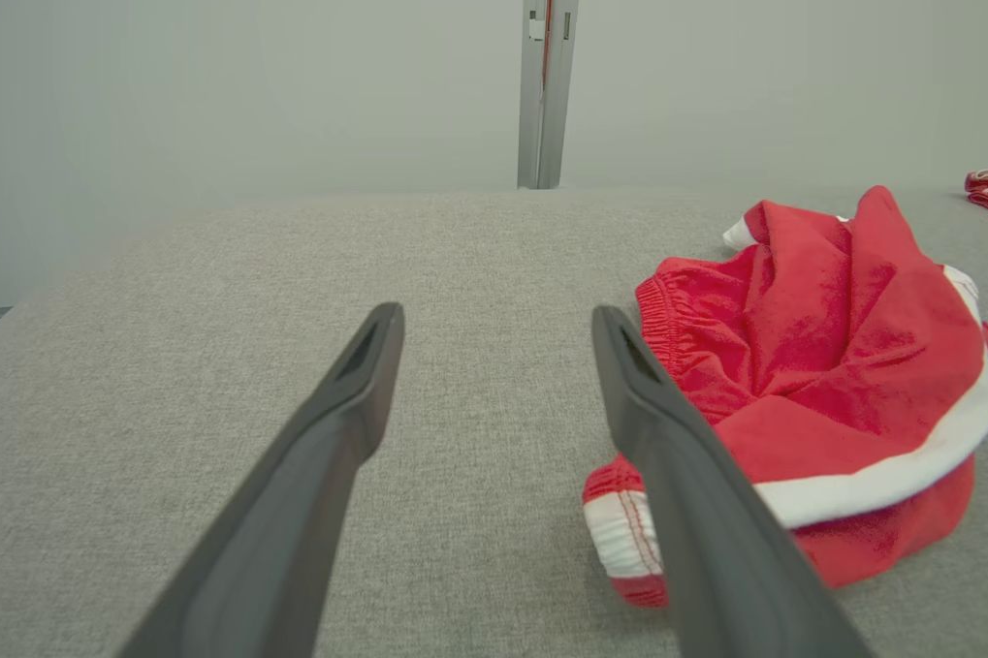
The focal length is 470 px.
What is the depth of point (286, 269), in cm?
33.1
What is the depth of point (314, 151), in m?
0.724
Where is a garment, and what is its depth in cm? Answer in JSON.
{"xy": [820, 339], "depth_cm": 21.9}
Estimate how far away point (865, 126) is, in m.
0.802
